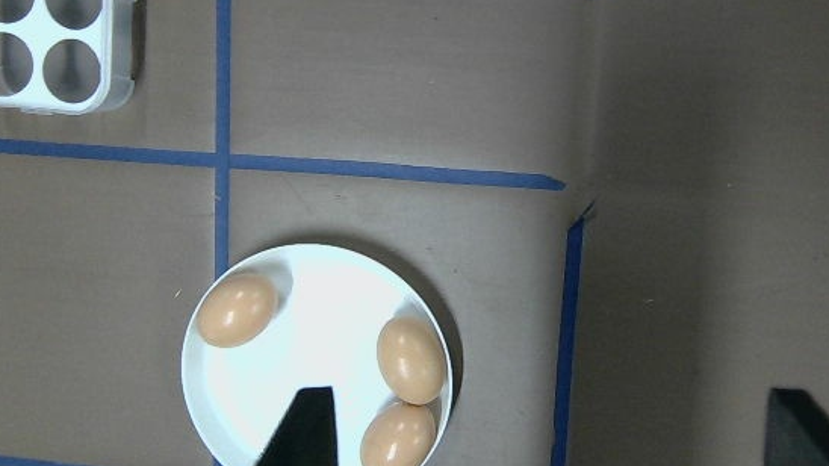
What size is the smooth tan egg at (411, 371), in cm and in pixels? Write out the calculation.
True size: about 5.3 cm
Edge pixels: (411, 318), (411, 403)
Apparent size = 403 - 318 = 85 px
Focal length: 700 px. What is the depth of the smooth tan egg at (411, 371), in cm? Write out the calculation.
Depth = focal length * true size / apparent size = 700 * 5.3 / 85 = 43.6 cm
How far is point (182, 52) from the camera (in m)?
0.461
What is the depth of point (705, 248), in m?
0.449
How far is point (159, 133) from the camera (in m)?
0.470
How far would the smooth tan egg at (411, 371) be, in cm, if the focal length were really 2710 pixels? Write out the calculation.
Depth = focal length * true size / apparent size = 2710 * 5.3 / 85 = 169.0 cm
